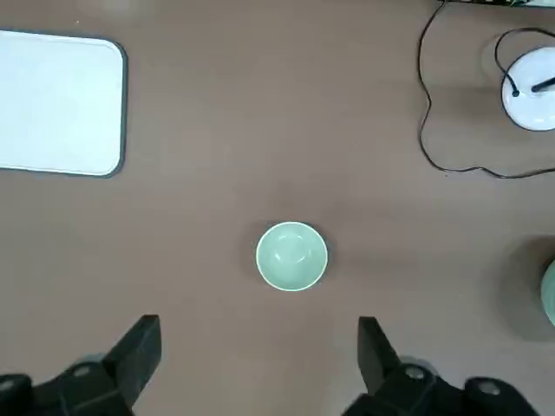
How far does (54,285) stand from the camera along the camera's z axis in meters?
0.64

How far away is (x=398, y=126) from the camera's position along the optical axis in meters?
0.60

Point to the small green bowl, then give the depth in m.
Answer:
[292,255], 0.616 m

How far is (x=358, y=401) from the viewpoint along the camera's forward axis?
0.08 meters

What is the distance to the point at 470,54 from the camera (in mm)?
583

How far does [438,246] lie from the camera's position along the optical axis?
61.8 centimetres

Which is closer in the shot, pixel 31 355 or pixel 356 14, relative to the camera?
pixel 356 14

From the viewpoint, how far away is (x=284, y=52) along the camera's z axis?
0.59 meters

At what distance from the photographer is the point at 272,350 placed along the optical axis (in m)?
0.65

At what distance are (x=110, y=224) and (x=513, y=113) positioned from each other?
0.76 m

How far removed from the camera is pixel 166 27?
591 millimetres

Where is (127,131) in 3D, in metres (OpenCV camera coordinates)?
(-0.277, -0.149, 0.610)

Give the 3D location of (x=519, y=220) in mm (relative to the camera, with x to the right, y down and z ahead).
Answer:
(439, 14, 610)

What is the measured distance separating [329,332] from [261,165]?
1.111ft

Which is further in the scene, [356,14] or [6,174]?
[6,174]

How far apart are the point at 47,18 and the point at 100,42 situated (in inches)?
4.15

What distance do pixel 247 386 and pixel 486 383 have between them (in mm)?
645
